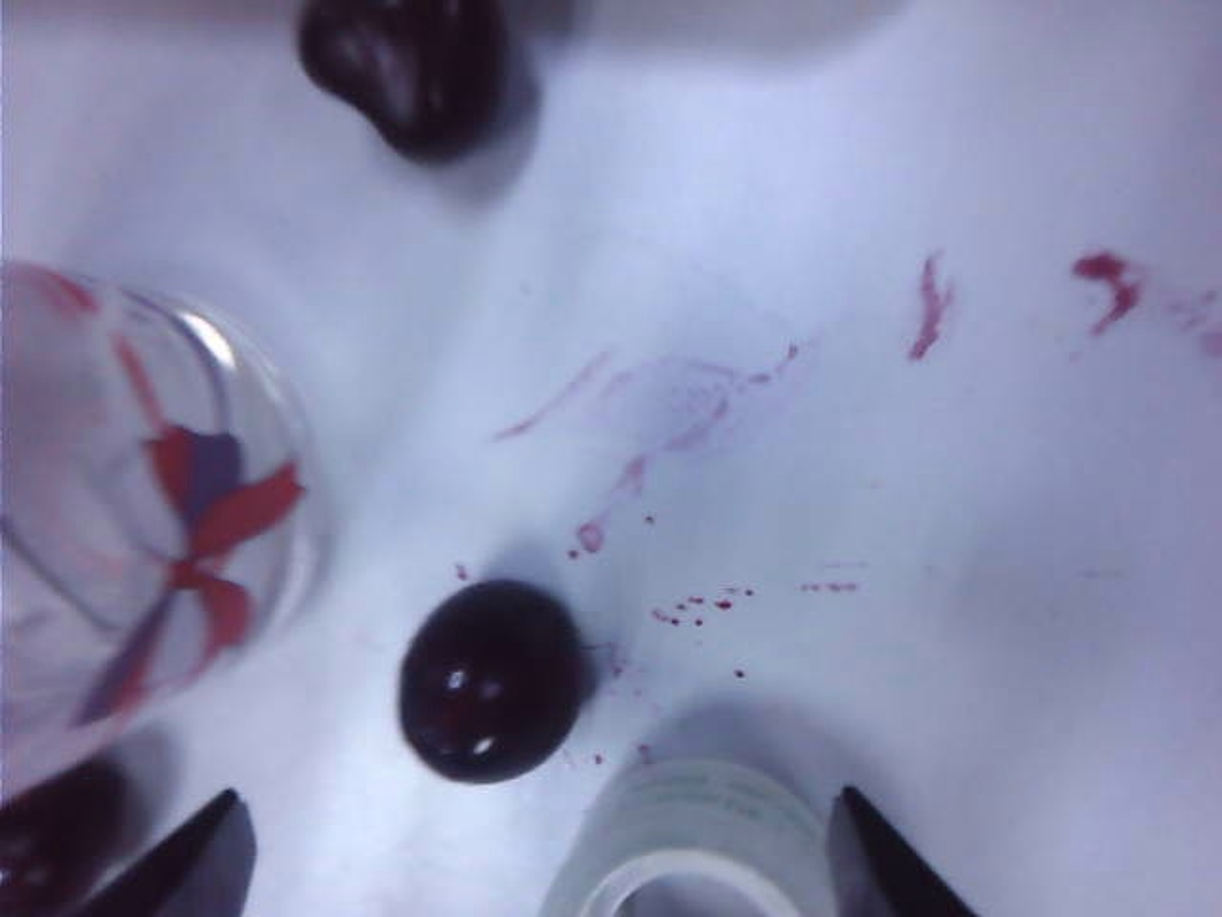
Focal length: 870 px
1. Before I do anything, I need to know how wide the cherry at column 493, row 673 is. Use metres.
0.027 metres
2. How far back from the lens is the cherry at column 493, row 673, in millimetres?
124 millimetres
